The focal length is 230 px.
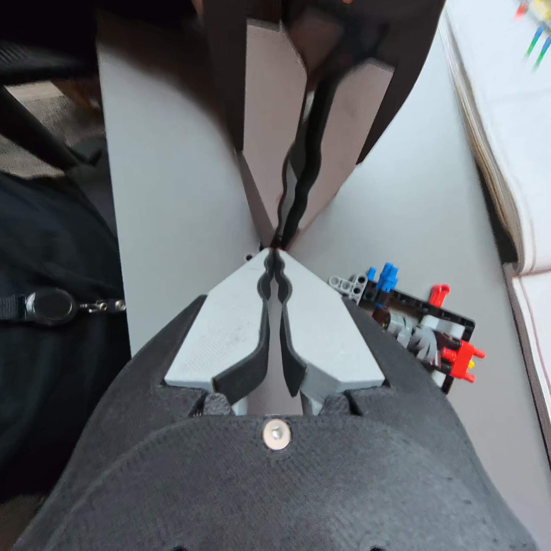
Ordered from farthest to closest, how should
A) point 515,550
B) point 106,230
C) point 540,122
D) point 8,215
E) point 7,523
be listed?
point 7,523 > point 106,230 > point 8,215 > point 540,122 > point 515,550

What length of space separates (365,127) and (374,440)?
12.3 centimetres

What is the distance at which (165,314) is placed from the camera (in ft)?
0.558

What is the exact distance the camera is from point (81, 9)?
17.8 centimetres

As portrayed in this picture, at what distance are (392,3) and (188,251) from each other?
15.8cm

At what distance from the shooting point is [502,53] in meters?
0.165

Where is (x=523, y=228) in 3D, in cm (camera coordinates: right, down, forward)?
(16.1, -3.1, 15.0)

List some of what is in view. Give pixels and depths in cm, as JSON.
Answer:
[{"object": "open instruction booklet", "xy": [506, 134], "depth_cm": 16.1}]

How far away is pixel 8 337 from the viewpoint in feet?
0.540

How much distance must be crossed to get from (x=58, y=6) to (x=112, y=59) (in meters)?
0.063

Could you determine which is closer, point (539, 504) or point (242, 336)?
point (242, 336)

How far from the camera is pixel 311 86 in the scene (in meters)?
0.122

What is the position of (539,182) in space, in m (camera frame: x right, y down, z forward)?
(0.180, -0.063, 0.158)

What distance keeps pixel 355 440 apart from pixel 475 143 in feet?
0.710

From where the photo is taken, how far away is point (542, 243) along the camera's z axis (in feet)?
0.504

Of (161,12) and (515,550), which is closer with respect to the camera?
(515,550)

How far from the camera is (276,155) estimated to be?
0.106 m

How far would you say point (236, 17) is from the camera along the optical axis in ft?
0.251
